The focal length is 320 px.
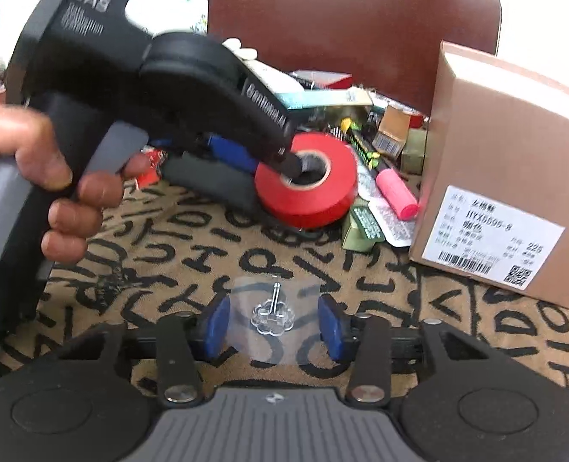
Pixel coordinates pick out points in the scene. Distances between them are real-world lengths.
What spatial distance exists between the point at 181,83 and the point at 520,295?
9.13 inches

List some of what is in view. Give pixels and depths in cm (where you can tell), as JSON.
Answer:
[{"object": "roll", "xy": [308, 186], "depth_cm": 20.6}, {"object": "small clear plastic hook", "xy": [273, 314]}]

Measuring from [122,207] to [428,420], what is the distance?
10.74 inches

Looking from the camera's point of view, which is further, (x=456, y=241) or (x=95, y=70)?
(x=456, y=241)

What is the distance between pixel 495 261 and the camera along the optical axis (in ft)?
0.53

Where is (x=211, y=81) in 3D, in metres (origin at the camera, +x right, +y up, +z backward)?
(-0.025, 0.052, -0.100)

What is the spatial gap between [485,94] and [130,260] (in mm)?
233

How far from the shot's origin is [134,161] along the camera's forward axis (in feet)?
0.46

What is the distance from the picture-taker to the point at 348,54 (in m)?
0.43

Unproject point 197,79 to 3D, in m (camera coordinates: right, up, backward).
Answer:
(-0.030, 0.052, -0.098)

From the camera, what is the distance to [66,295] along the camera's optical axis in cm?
16.5

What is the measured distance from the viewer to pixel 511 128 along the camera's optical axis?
0.386ft

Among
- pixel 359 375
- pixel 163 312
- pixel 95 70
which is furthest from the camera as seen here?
pixel 163 312

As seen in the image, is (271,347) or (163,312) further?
(163,312)

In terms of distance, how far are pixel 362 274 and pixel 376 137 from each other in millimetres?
145

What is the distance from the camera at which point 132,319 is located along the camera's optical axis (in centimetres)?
15.8

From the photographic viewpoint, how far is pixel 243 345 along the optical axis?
142 millimetres

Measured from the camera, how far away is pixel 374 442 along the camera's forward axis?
0.142ft
